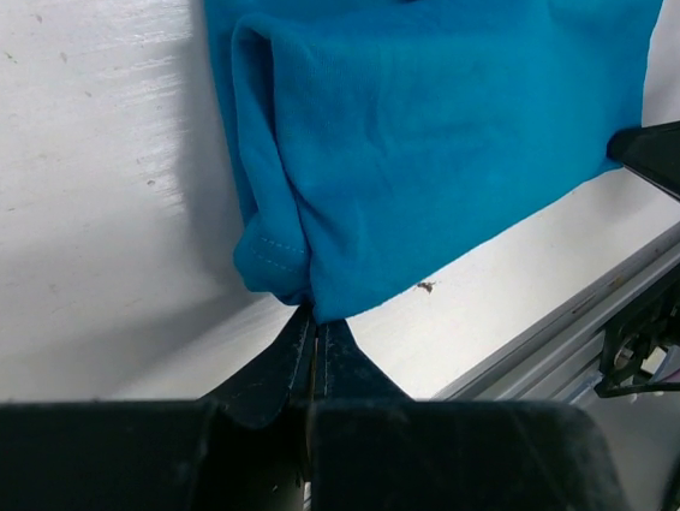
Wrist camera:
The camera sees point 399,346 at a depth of 8.5 in.
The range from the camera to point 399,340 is 8.4 in.
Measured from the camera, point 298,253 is 5.1 in away.
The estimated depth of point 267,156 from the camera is 4.9 in.
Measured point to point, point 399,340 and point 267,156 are 4.7 in apart.
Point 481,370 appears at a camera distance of 10.6 in.
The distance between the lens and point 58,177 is 4.5 in.
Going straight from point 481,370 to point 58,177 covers 9.1 in.
